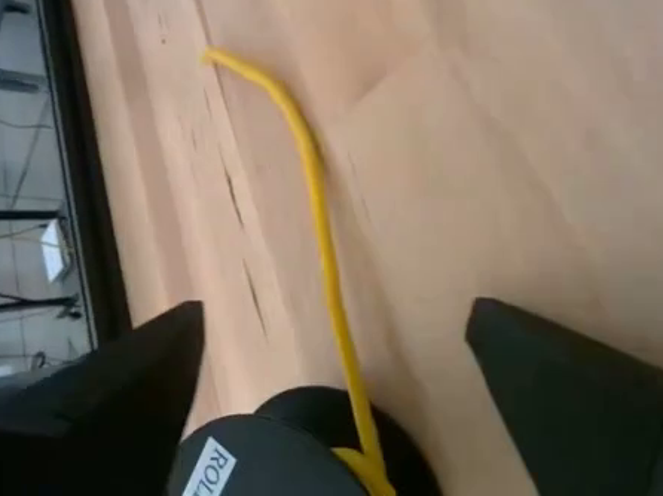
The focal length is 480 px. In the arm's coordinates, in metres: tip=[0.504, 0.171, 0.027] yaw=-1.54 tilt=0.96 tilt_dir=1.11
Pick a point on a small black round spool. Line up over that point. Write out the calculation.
Small black round spool: pixel (269, 444)
Where the gripper would land: (417, 309)
Offset right in the image ≈ -0.010 m
Offset up in the image ≈ -0.028 m
Image right, in the arm's axes = (cos(yaw), sin(yaw)) = (cos(-1.54), sin(-1.54)) = (0.031, -1.000)
Image up, in the arm's axes = (-sin(yaw), cos(yaw)) = (1.000, 0.031)
Move = offset right × image right + offset up × image up = -0.010 × (0.031, -1.000) + (-0.028) × (1.000, 0.031) = (-0.028, 0.009) m
Goal = tip + move = (0.504, 0.171) + (-0.028, 0.009) = (0.476, 0.180) m
Distance to move = √((-0.028)² + 0.009²) = 0.029 m
Lined up before moving (within 0.02 m)? 0.029 ≥ 0.02, so no
